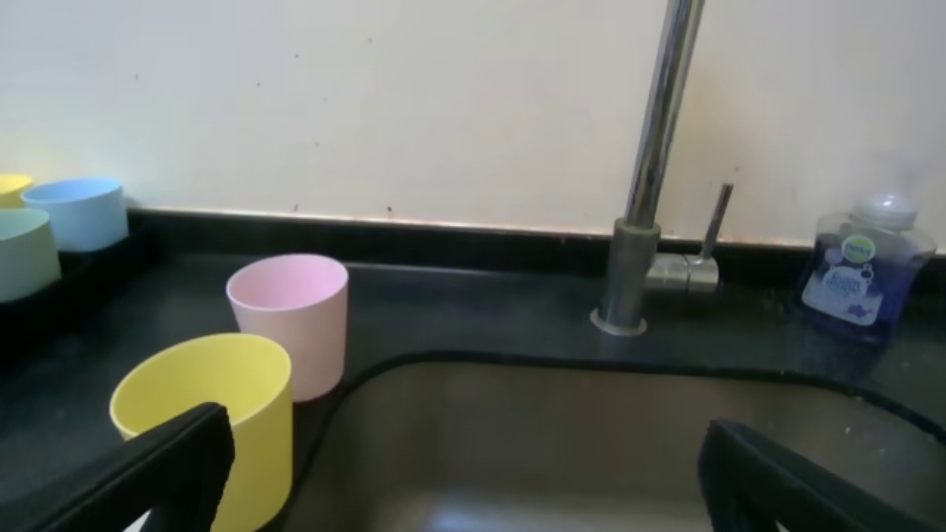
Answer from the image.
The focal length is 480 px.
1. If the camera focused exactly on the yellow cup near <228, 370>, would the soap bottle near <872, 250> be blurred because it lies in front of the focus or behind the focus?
Behind the focus
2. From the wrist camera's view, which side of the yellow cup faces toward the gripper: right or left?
Right
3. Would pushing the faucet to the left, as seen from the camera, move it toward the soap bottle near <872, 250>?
No
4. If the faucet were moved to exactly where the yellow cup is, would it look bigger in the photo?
Yes
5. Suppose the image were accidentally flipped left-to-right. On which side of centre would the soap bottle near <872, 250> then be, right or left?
Left
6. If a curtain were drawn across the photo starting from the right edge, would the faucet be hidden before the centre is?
Yes
